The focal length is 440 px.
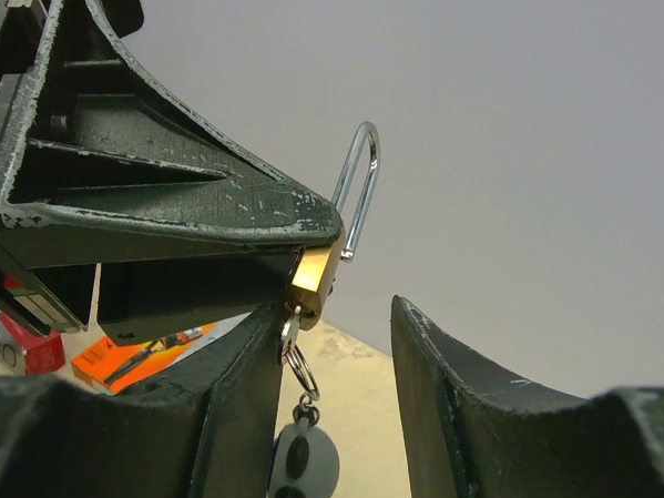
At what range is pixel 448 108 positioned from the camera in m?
0.421

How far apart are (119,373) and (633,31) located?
58.5 centimetres

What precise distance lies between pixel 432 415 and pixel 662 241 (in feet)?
1.334

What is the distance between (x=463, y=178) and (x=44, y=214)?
1.324 ft

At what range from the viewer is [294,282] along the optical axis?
0.401 feet

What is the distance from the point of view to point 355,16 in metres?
0.427

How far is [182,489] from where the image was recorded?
0.203 ft

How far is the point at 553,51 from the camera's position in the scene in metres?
0.359

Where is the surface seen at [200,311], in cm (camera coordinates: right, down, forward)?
(-4.3, 2.0, 14.2)

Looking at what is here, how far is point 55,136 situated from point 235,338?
76 millimetres

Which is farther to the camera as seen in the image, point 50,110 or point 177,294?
point 177,294

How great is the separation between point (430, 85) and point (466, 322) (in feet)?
0.891

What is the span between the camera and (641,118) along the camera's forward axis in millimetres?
347

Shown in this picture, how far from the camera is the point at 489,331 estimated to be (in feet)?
1.665

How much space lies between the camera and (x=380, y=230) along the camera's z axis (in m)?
0.522

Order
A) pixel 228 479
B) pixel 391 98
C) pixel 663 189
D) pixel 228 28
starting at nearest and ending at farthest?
pixel 228 479 < pixel 663 189 < pixel 391 98 < pixel 228 28

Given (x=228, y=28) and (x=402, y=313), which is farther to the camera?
(x=228, y=28)

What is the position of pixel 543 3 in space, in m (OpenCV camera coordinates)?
(0.172, -0.199, 0.349)

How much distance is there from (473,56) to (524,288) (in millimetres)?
242

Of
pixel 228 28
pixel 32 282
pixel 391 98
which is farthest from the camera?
pixel 228 28

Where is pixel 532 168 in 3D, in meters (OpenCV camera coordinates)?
(0.189, -0.076, 0.406)

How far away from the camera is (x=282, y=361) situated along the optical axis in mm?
134

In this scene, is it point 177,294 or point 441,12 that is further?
point 441,12
